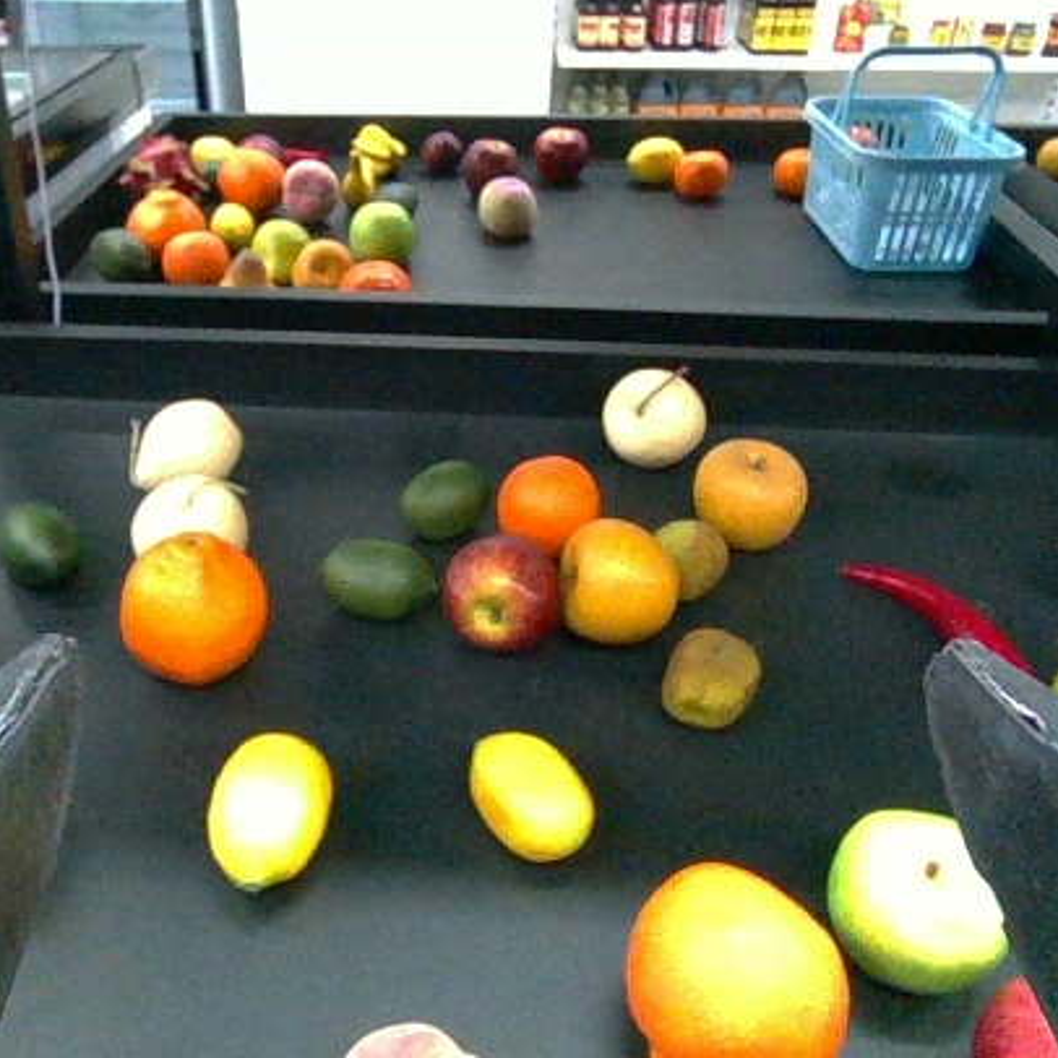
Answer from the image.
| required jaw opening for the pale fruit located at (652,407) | 3.4 in |
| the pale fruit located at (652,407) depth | 35.1 in |
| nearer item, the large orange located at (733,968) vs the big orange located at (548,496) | the large orange |
